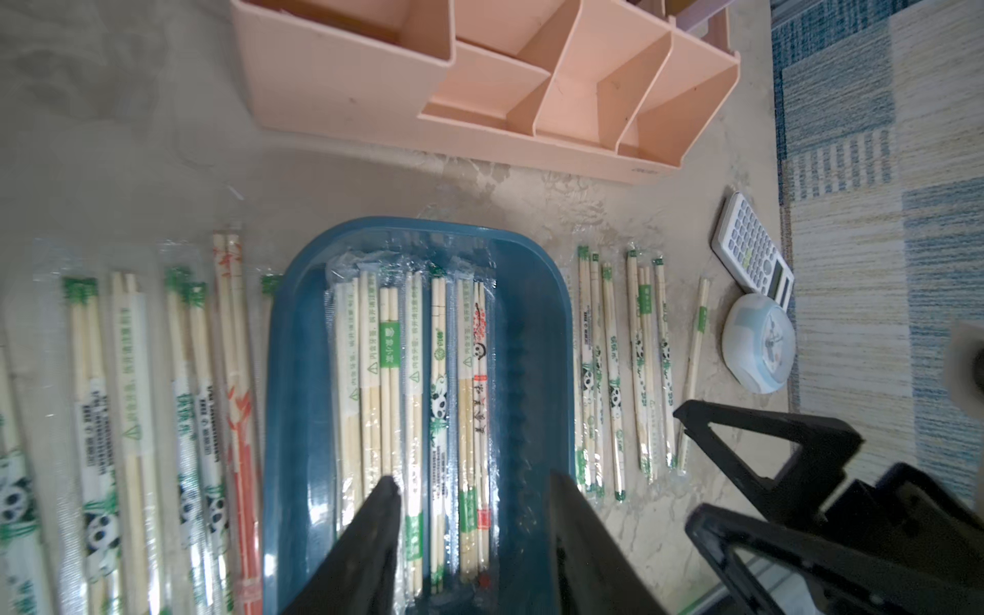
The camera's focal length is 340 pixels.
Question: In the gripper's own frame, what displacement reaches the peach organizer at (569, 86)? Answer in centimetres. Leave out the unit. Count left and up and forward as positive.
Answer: (-6.8, 10.5, 23.3)

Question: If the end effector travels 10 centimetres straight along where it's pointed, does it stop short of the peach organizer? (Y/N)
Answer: Y

